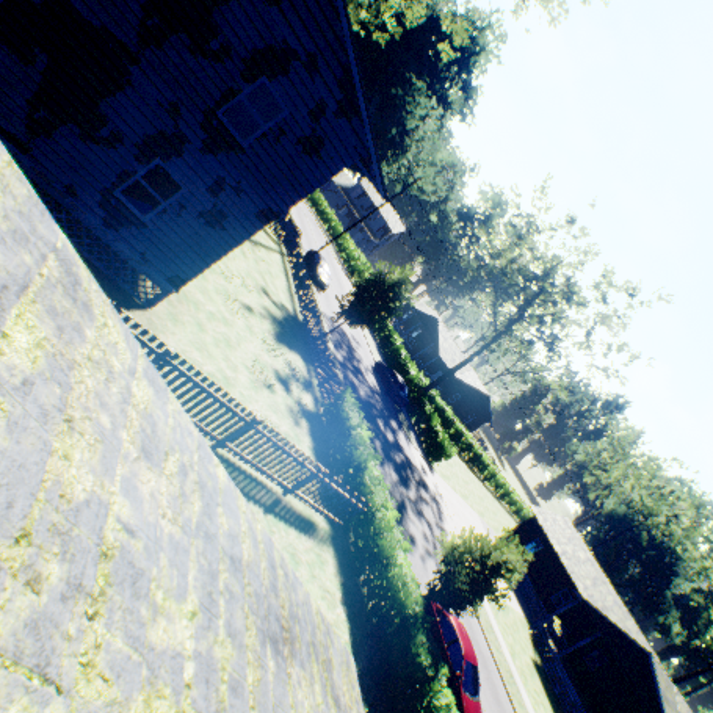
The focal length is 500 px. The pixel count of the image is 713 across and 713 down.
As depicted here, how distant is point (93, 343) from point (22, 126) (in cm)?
1364

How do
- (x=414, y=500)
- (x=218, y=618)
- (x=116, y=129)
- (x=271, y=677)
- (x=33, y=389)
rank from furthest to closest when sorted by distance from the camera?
(x=414, y=500) → (x=116, y=129) → (x=271, y=677) → (x=218, y=618) → (x=33, y=389)

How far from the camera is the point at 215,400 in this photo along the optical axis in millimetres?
13927

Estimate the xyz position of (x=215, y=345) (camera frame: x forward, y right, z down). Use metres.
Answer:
(19.02, -5.07, -0.37)

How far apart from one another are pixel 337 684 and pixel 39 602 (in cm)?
402

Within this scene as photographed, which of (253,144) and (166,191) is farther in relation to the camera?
(166,191)

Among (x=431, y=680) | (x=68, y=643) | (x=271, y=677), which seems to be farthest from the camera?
(x=431, y=680)

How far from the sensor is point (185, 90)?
13122mm

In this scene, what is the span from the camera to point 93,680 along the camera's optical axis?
1638 mm

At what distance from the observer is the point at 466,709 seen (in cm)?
1621

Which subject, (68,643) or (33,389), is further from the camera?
(33,389)

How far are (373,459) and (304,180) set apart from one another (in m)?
10.9

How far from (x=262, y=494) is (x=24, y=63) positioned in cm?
1221

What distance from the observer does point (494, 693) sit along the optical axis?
22.2 metres

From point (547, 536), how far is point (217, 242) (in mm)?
39515

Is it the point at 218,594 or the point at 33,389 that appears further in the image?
the point at 218,594

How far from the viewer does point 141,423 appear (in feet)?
8.57

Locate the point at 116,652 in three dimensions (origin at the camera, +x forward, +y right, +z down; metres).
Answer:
(1.80, -0.82, 1.03)

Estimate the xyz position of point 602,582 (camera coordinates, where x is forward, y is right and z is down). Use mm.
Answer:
(42350, 22041, 20200)

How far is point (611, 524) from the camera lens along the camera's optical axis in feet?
209

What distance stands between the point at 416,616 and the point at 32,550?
52.1 ft

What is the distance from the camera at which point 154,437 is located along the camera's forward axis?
2.70 meters

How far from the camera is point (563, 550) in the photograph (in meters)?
42.3
